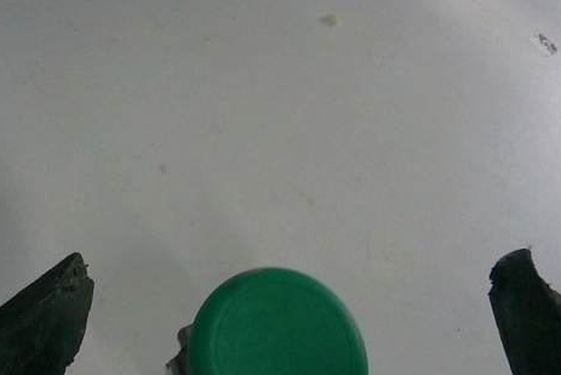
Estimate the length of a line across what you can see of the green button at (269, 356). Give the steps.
Physical span ≈ 3.5 cm
Opposite edges: (188, 356), (366, 356)
Span in the image = 366 − 188 = 178 px
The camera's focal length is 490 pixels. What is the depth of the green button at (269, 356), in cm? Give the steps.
Depth = focal length × physical span / span in the image = 490 × 3.5 / 178 = 9.6 cm
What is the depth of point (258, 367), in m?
0.091
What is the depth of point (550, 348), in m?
0.084
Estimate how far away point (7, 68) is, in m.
0.221
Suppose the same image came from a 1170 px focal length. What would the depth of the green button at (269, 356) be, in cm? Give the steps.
Depth = focal length × physical span / span in the image = 1170 × 3.5 / 178 = 23.0 cm
